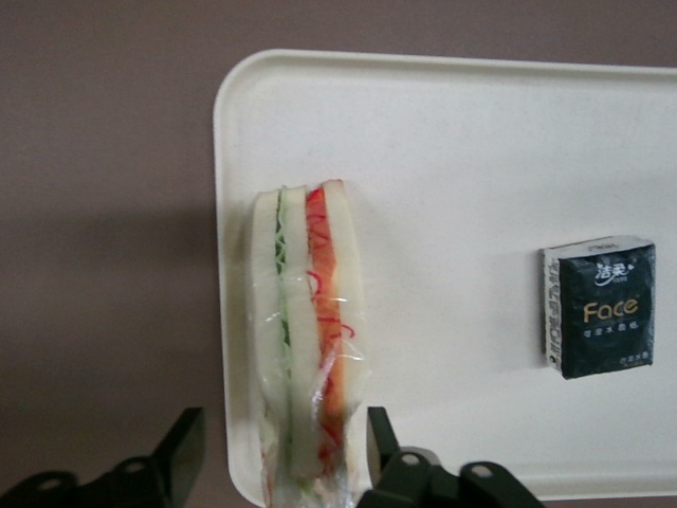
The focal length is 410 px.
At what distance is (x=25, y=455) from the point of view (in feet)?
0.810

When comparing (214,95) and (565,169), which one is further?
(565,169)

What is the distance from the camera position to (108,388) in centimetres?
24.3

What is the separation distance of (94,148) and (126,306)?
8.8 cm

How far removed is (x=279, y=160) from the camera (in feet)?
0.733

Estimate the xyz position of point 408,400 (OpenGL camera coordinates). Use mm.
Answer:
(42, -89, -257)

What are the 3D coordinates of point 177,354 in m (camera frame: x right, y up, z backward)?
(-0.097, -0.056, -0.242)

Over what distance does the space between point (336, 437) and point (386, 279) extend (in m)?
0.108

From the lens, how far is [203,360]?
0.802ft

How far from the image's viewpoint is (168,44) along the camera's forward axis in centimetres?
21.1

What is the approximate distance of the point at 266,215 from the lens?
0.187 metres

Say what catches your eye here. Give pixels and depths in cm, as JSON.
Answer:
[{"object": "sandwich", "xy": [307, 349], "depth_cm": 15.5}]

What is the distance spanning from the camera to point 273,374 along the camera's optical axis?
0.155 meters

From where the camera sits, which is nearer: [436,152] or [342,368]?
[342,368]

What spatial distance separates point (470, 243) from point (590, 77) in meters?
0.114

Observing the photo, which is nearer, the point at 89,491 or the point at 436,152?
the point at 89,491

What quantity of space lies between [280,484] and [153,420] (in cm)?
13.1

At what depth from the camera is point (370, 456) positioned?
5.24 inches
